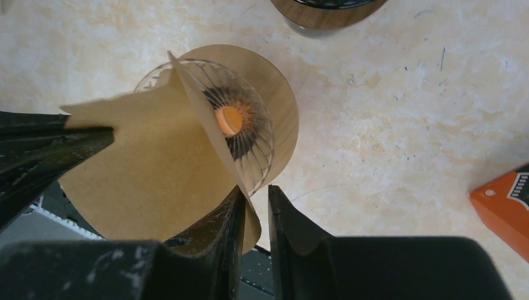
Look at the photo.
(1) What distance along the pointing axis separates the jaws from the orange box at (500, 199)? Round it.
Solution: approx. 7 centimeters
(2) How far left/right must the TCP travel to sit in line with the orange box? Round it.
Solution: right 27 centimeters
